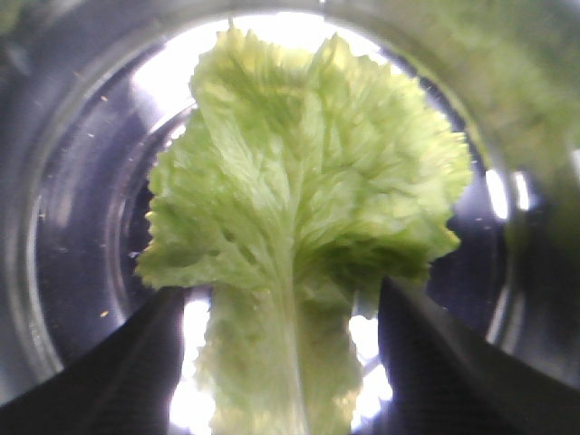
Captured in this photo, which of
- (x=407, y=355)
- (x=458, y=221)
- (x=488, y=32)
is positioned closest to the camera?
(x=407, y=355)

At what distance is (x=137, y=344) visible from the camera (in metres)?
0.085

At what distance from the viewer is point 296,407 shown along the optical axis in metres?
0.152

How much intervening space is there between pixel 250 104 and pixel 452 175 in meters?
0.081

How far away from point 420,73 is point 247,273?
3.65 inches

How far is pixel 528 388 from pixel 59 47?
0.159m

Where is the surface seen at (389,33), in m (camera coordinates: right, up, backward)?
(0.039, 0.059, -0.160)

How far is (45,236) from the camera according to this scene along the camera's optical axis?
0.182 m

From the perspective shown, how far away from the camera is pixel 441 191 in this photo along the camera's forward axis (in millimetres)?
167

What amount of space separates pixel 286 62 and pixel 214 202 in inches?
2.44

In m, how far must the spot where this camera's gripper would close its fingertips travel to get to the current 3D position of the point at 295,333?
0.042

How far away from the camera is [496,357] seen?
8.0 centimetres

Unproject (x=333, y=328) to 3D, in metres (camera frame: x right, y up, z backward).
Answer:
(0.019, -0.047, -0.163)

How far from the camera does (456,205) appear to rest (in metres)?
0.162

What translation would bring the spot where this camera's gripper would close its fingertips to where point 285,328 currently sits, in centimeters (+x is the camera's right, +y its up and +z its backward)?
(0.2, -1.6, -3.8)

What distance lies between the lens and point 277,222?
16.4cm

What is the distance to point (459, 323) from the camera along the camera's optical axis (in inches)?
3.60

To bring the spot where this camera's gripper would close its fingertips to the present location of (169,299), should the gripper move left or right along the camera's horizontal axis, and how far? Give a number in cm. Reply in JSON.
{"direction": "left", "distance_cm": 2.6}

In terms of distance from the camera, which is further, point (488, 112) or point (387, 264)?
point (387, 264)

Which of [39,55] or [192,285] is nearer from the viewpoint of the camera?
[39,55]

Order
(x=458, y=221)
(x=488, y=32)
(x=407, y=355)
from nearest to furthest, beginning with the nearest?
(x=407, y=355) < (x=488, y=32) < (x=458, y=221)

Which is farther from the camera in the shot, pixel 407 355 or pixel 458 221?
pixel 458 221

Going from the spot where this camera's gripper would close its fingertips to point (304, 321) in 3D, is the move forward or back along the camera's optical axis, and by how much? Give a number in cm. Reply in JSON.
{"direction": "forward", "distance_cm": 3.9}

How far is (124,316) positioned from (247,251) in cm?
6.3

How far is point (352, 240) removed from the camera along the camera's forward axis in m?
0.167

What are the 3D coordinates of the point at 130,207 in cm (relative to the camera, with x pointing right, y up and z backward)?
(-6.3, -0.3, -18.9)

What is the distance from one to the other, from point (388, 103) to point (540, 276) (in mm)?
82
